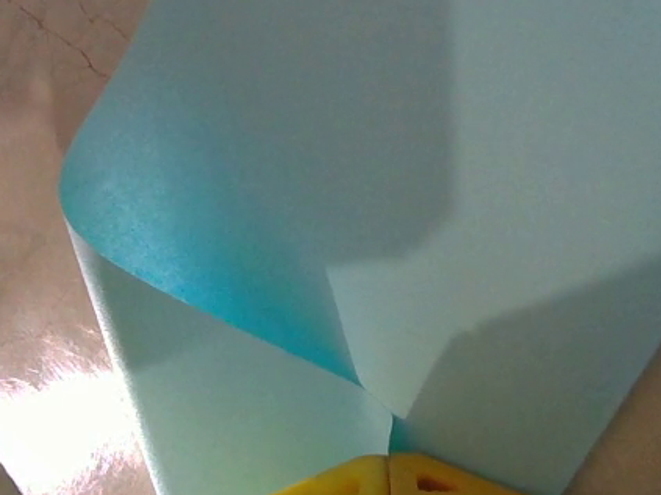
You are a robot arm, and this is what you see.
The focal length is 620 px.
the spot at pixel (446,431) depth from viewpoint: 8.6 cm
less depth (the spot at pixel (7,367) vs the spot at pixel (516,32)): the spot at pixel (516,32)
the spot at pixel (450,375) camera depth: 8.4 cm
